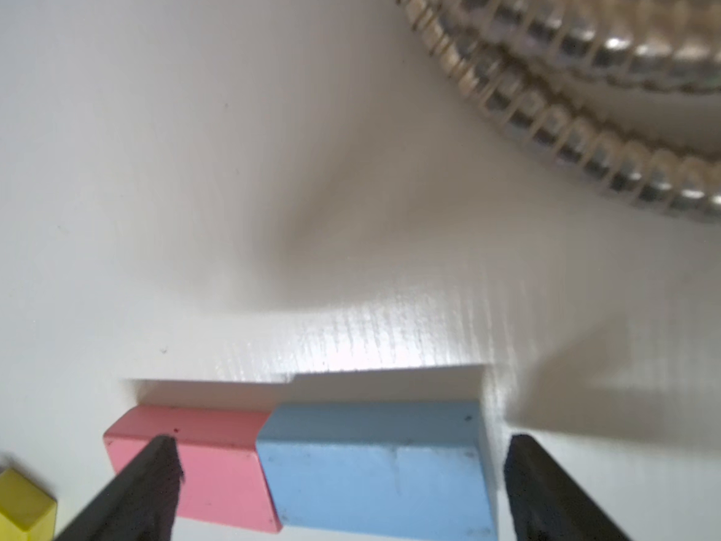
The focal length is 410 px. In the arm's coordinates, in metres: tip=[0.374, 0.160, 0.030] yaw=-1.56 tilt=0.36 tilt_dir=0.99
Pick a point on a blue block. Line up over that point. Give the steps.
Blue block: at (381, 470)
Going straight down, the gripper lands at: (345, 435)
Error right in the picture ~ 0.010 m
Error up in the picture ~ -0.005 m
Picture right, in the arm's axes = (cos(yaw), sin(yaw)) = (cos(-1.56), sin(-1.56)) = (0.011, -1.000)
Picture up, in the arm's axes = (-sin(yaw), cos(yaw)) = (1.000, 0.011)
Move = error right * picture right + error up * picture up = 0.010 * (0.011, -1.000) + (-0.005) * (1.000, 0.011) = (-0.005, -0.010) m
New position = tip + move = (0.374, 0.160) + (-0.005, -0.010) = (0.369, 0.150) m
Length of the move = sqrt((-0.005)**2 + (-0.010)**2) = 0.011 m
Lined up before the move (within 0.02 m)? 0.011 < 0.02, so yes
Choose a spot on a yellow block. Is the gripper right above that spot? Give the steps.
Yellow block: at (17, 510)
Going straight down, the gripper lands at: (345, 435)
Error right in the picture ~ -0.146 m
Error up in the picture ~ -0.078 m
Picture right, in the arm's axes = (cos(yaw), sin(yaw)) = (cos(-1.56), sin(-1.56)) = (0.011, -1.000)
Picture up, in the arm's axes = (-sin(yaw), cos(yaw)) = (1.000, 0.011)
Move = error right * picture right + error up * picture up = -0.146 * (0.011, -1.000) + (-0.078) * (1.000, 0.011) = (-0.080, 0.145) m
New position = tip + move = (0.374, 0.160) + (-0.080, 0.145) = (0.294, 0.305) m
Length of the move = sqrt((-0.080)**2 + 0.145**2) = 0.166 m
Lined up (within 0.02 m)? 0.166 >= 0.02, so no
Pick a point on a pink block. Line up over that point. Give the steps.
Pink block: at (226, 490)
Going straight down, the gripper lands at: (345, 435)
Error right in the picture ~ -0.035 m
Error up in the picture ~ -0.026 m
Picture right, in the arm's axes = (cos(yaw), sin(yaw)) = (cos(-1.56), sin(-1.56)) = (0.011, -1.000)
Picture up, in the arm's axes = (-sin(yaw), cos(yaw)) = (1.000, 0.011)
Move = error right * picture right + error up * picture up = -0.035 * (0.011, -1.000) + (-0.026) * (1.000, 0.011) = (-0.026, 0.035) m
New position = tip + move = (0.374, 0.160) + (-0.026, 0.035) = (0.348, 0.195) m
Length of the move = sqrt((-0.026)**2 + 0.035**2) = 0.044 m
Lined up before the move (within 0.02 m)? 0.044 >= 0.02, so no
